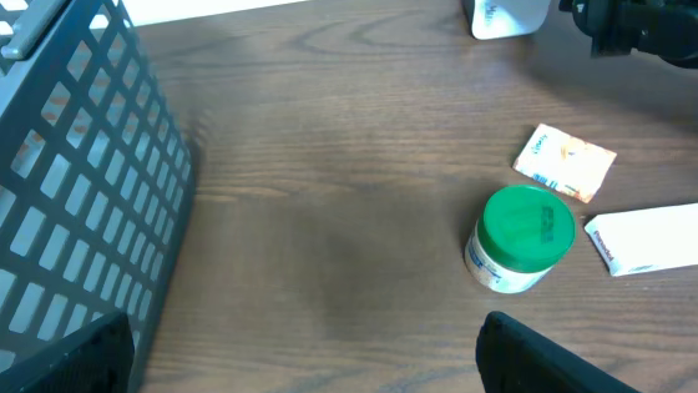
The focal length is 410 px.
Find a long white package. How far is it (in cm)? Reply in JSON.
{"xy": [643, 238], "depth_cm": 34.6}
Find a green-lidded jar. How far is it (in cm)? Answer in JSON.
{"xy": [521, 238], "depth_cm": 30.4}
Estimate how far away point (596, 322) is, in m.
0.340
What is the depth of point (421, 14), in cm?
56.3
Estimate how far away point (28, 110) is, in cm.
20.3
